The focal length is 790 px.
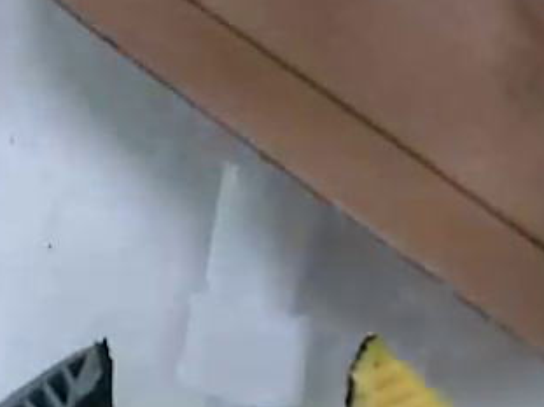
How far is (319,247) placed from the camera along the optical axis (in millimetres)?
149

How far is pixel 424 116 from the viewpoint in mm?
139

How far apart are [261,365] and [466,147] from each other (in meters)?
0.056

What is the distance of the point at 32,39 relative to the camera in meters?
0.173

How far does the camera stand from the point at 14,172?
0.578 ft

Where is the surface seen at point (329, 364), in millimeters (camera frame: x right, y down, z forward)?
(11, 30, 149)

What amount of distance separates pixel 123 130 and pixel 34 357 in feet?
0.186

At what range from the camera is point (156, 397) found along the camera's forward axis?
16.3cm

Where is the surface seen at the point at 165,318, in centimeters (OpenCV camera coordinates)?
(-2.2, 2.4, 16.2)

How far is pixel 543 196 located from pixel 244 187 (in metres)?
0.053

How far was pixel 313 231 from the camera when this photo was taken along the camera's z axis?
15.0 centimetres

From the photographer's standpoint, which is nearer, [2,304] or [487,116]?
[487,116]

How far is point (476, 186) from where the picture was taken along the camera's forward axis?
13.5 centimetres

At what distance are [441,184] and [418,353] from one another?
3.1 cm

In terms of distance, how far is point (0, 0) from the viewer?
176mm

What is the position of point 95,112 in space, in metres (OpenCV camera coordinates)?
(-0.038, -0.020, 0.168)

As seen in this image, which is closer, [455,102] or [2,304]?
[455,102]

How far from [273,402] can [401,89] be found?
63mm

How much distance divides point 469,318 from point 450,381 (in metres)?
0.012

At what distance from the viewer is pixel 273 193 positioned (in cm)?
15.3
